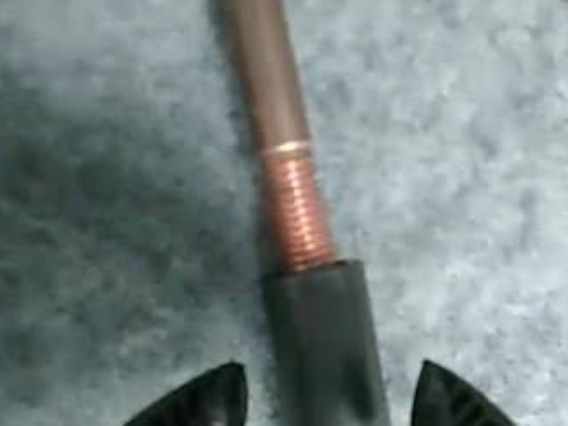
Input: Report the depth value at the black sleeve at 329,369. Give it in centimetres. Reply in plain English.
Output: The estimated depth of the black sleeve at 329,369 from the camera is 12.6 cm.
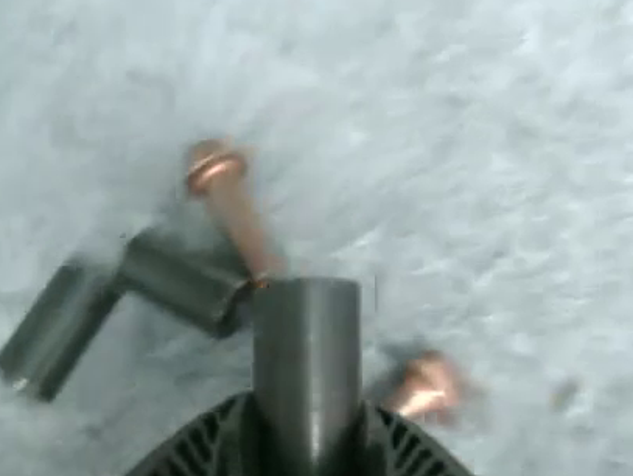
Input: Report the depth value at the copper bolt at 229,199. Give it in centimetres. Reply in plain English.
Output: The estimated depth of the copper bolt at 229,199 from the camera is 20.3 cm.
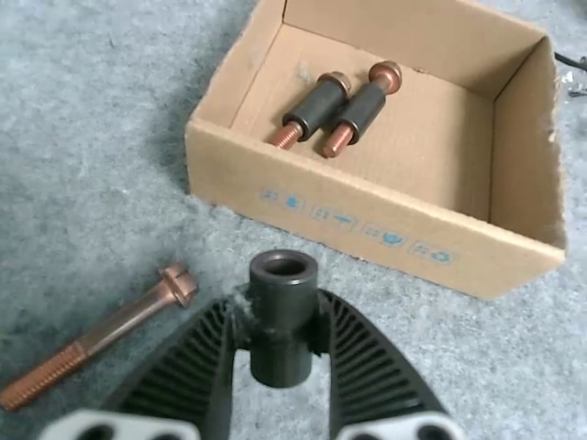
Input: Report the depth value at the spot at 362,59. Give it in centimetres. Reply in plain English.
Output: The estimated depth of the spot at 362,59 from the camera is 26.5 cm.
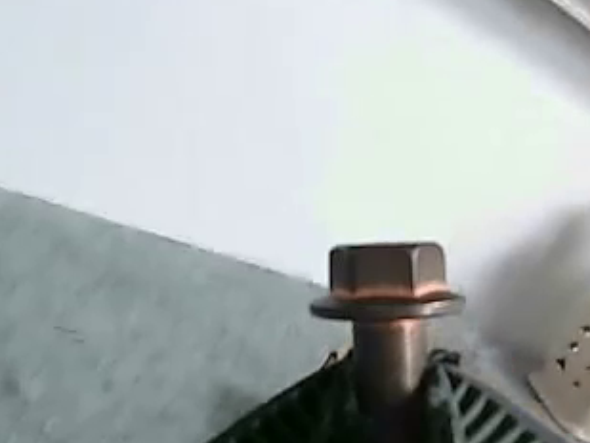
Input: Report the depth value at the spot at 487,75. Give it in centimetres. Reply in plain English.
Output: The estimated depth of the spot at 487,75 from the camera is 55.0 cm.
